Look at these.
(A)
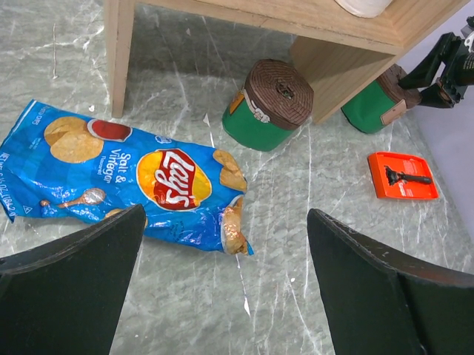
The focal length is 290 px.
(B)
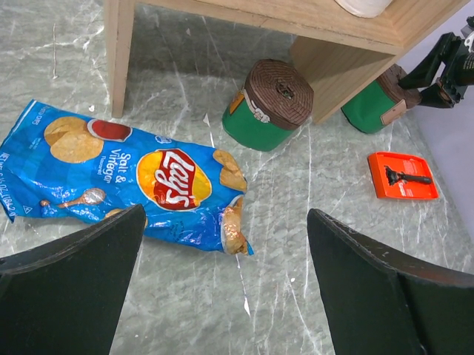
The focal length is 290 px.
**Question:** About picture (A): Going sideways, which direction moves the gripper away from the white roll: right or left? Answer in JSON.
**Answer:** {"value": "left"}

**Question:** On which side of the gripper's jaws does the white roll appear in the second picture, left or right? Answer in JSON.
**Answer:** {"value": "right"}

